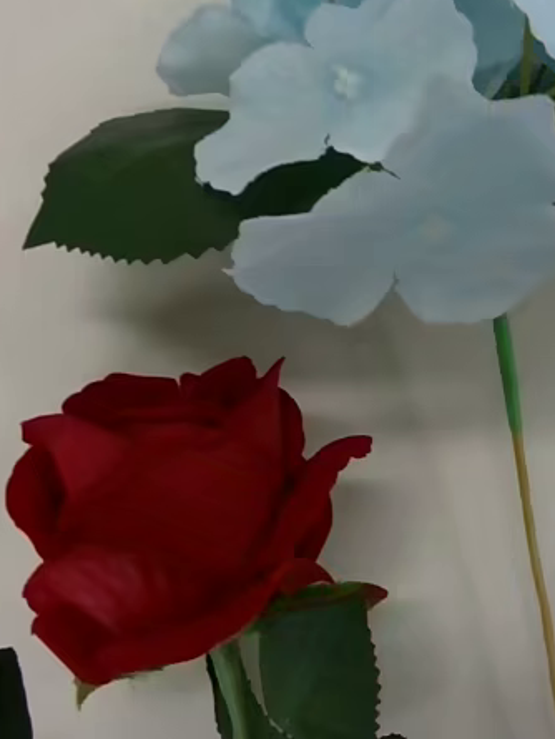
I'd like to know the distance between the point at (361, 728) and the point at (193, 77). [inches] 6.4 inches
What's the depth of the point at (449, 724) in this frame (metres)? 0.204 metres
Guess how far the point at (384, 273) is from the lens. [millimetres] 125 millimetres
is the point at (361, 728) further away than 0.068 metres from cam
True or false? True
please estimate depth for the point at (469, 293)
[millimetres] 126 millimetres
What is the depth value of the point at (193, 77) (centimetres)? 17.2 centimetres
